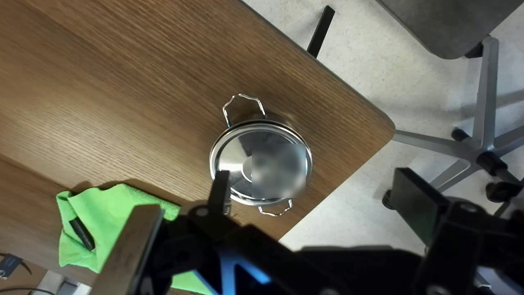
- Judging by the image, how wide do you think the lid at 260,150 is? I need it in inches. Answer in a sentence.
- The width of the lid at 260,150 is 3.9 in.
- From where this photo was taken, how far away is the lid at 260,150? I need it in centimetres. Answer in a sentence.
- From where the picture was taken, the lid at 260,150 is about 28.1 cm away.
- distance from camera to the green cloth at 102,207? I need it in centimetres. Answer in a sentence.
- The depth of the green cloth at 102,207 is 36.1 cm.
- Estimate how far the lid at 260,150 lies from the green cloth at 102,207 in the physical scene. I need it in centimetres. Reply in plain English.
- Straight-line distance, the green cloth at 102,207 to the lid at 260,150: 21.8 cm.
